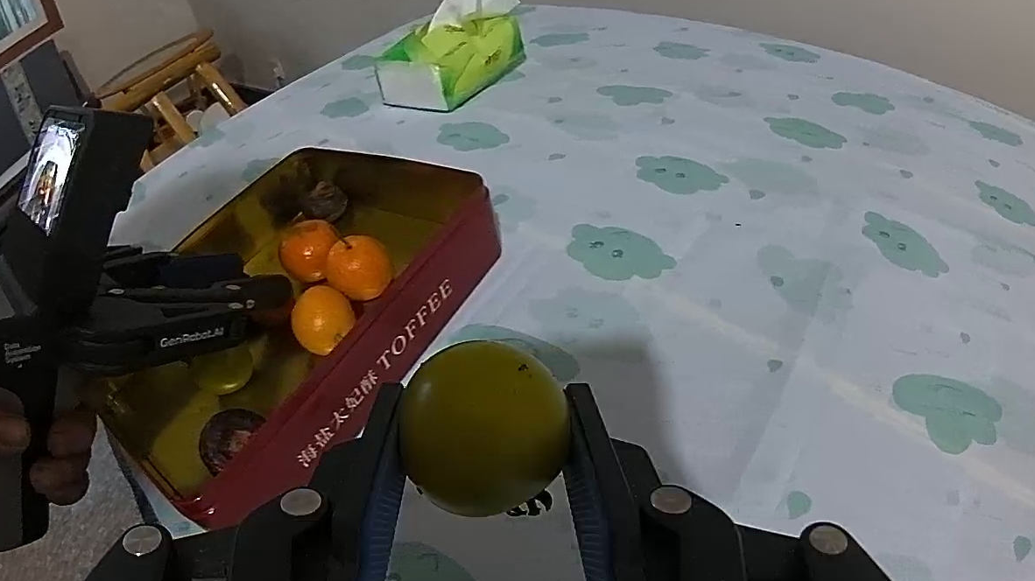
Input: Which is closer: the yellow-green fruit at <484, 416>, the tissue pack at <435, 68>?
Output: The yellow-green fruit, it seems.
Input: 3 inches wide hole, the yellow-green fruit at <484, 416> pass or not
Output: yes
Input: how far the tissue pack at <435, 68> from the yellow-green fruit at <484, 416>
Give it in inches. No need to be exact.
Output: ~17 inches
